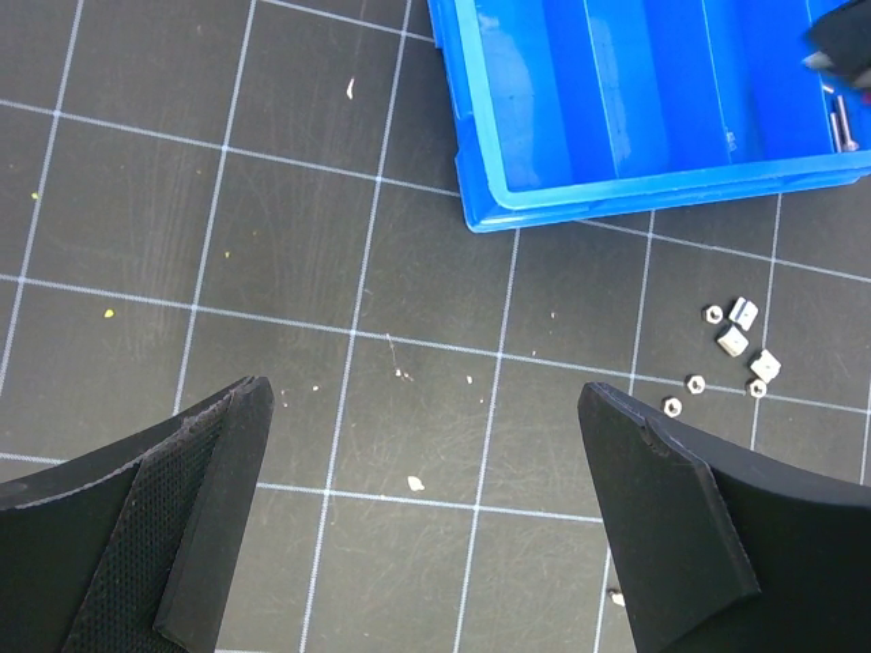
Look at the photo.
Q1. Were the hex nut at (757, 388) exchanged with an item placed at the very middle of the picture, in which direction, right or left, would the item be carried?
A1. right

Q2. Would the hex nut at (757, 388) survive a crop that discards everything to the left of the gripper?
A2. yes

